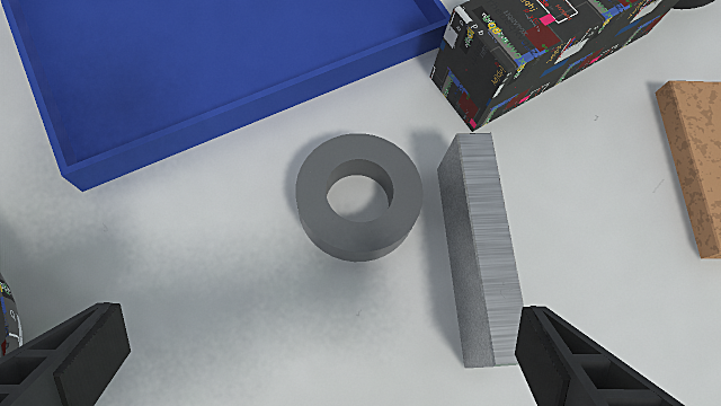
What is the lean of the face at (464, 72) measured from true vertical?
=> 0 deg
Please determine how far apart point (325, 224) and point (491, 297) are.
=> 7.8cm
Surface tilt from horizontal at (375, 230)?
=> 0 deg
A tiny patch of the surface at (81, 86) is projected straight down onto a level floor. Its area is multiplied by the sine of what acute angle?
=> 90 deg
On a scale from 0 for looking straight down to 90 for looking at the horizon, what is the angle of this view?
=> 21 deg
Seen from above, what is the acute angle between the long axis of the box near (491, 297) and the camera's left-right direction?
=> 86 deg
